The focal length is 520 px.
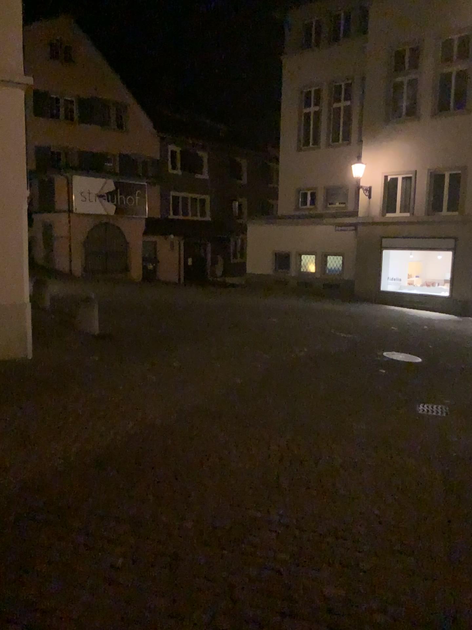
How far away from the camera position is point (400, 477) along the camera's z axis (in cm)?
417

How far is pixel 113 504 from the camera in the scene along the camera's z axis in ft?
10.8

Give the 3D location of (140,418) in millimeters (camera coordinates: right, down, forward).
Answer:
(-903, 1048, 4980)

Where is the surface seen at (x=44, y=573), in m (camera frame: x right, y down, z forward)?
(-0.92, 1.28, 2.53)

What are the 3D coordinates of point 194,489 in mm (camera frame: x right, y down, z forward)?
(-283, 1258, 3629)

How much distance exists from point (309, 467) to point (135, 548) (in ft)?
5.90

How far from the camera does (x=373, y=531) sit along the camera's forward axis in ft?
10.7

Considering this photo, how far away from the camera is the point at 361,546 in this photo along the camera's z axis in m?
3.06

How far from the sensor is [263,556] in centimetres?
286

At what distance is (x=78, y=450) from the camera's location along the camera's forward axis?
413cm

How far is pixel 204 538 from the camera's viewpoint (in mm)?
2986

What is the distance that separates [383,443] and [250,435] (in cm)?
127

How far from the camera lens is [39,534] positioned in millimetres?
2887

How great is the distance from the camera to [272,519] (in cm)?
331
